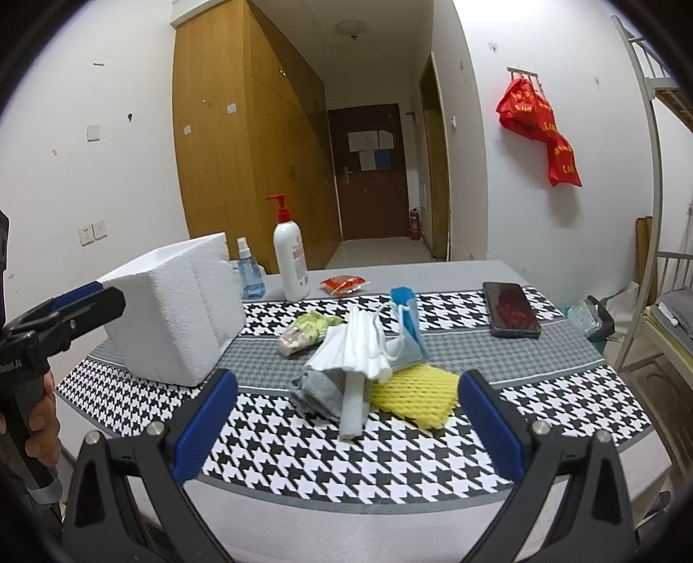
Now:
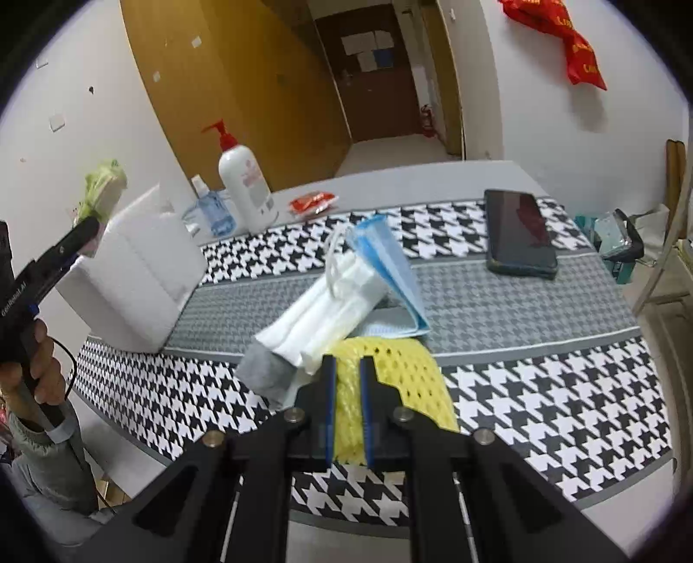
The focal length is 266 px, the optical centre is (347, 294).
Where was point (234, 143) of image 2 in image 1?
[289, 218]
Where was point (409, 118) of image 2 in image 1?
[399, 220]
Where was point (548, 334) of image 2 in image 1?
[539, 369]
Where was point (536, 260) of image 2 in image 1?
[525, 326]
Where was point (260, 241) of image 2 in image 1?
[297, 308]
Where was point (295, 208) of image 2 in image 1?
[330, 286]
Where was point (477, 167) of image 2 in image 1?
[473, 265]
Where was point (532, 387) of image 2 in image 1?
[535, 399]
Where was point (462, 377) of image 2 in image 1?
hidden
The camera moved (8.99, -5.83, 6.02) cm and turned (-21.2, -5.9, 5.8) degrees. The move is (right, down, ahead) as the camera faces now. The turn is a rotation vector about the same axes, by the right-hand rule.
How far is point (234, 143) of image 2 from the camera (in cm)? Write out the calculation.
Match in image 1: (289, 218)
Lens distortion: too large to triangulate
Estimated depth ~ 32.8 cm
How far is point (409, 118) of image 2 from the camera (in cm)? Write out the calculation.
Match in image 1: (399, 220)
Lens distortion: too large to triangulate
Estimated depth ~ 303.2 cm
